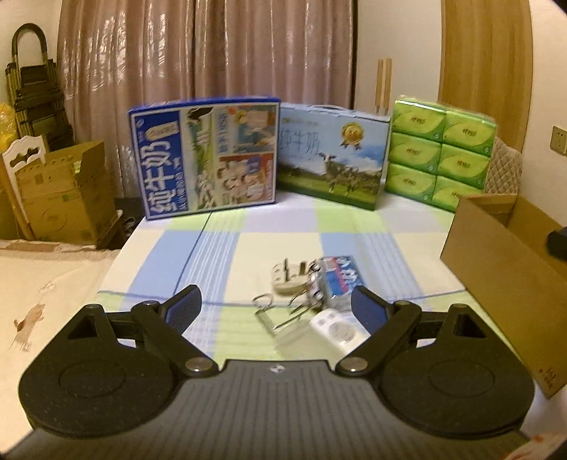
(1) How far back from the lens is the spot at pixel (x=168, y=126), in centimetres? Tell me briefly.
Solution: The distance between the lens and the spot at pixel (x=168, y=126) is 41.5 cm.
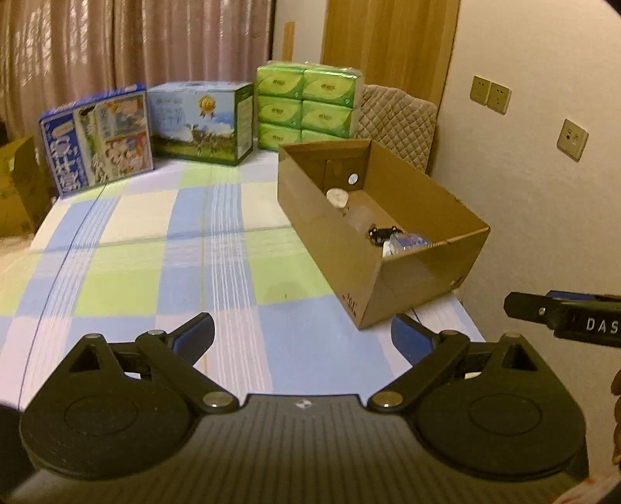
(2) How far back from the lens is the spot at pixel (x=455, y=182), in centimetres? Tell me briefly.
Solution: The distance between the lens and the spot at pixel (x=455, y=182) is 95.9 cm.
